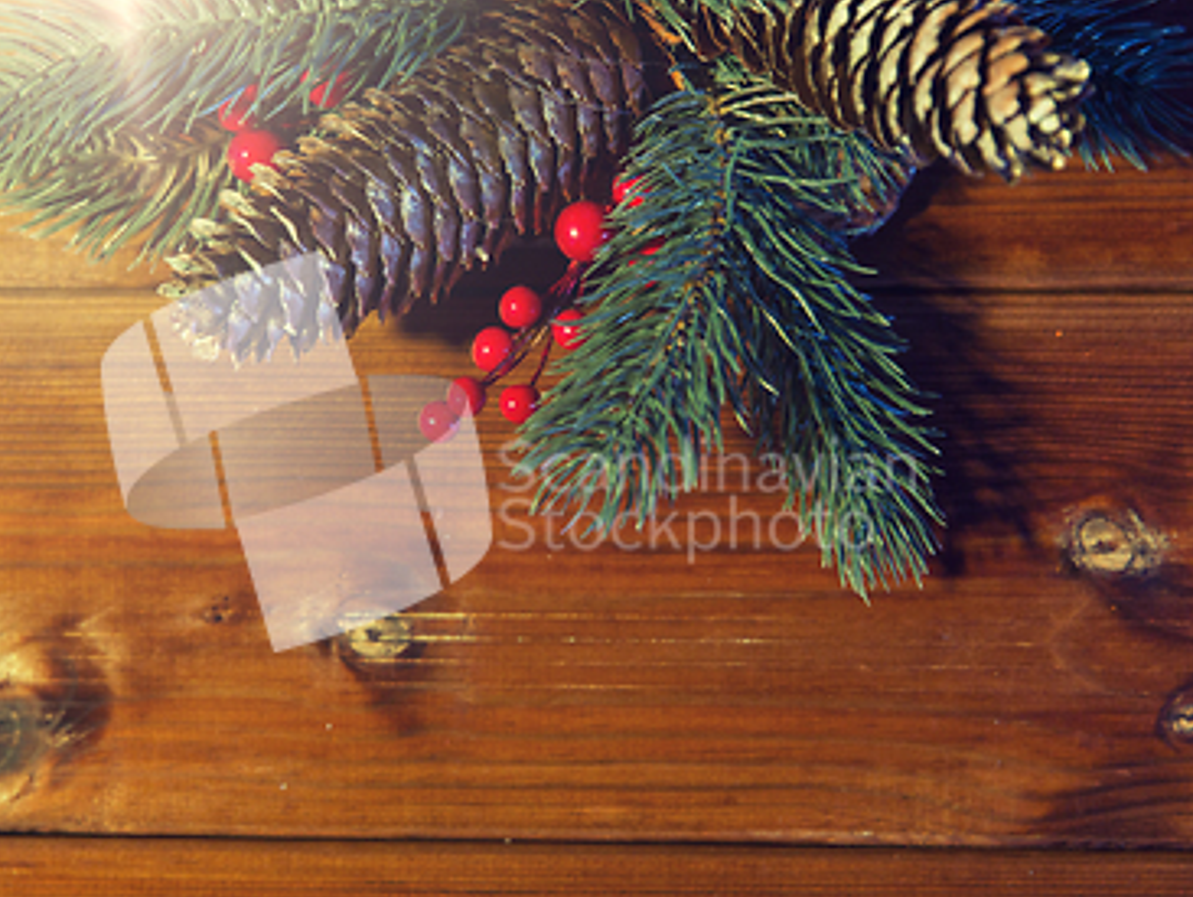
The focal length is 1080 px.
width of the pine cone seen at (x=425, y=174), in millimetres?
44 millimetres.
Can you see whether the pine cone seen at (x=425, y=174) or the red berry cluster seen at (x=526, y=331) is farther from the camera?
The red berry cluster.
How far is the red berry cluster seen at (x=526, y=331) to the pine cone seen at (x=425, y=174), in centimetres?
5.6 centimetres.
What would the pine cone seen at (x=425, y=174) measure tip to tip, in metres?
0.115 metres.
